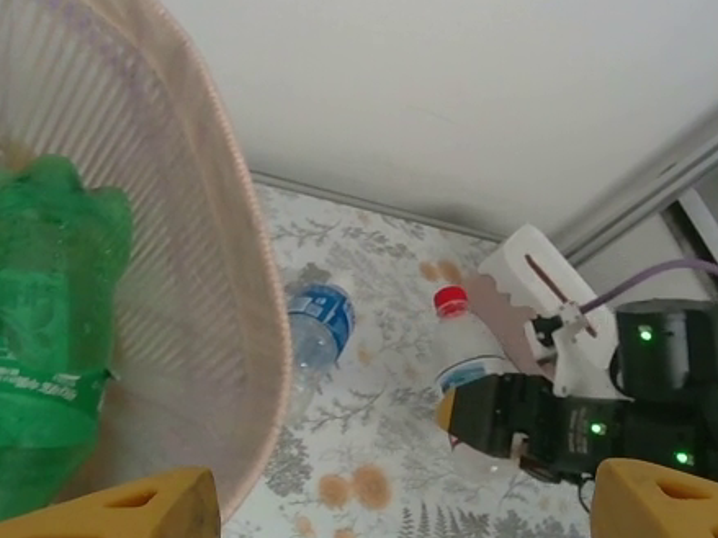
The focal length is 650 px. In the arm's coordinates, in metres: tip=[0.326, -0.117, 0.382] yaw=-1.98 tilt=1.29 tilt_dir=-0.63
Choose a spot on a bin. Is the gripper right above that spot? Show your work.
Bin: at (80, 71)
Where the gripper would land: below the picture
Offset right in the picture ≈ -0.081 m
Offset up in the picture ≈ 0.201 m
Picture right, in the arm's axes = (cos(yaw), sin(yaw)) = (cos(-1.98), sin(-1.98)) = (-0.398, -0.917)
Picture up, in the arm's axes = (-sin(yaw), cos(yaw)) = (0.917, -0.398)
Move = offset right × picture right + offset up × picture up = -0.081 × (-0.398, -0.917) + 0.201 × (0.917, -0.398) = (0.217, -0.006) m
Target = tip + move = (0.326, -0.117) + (0.217, -0.006) = (0.543, -0.123) m
Length of the move = √(0.217² + (-0.006)²) = 0.217 m
Lined up (within 0.02 m)? 0.217 ≥ 0.02, so no
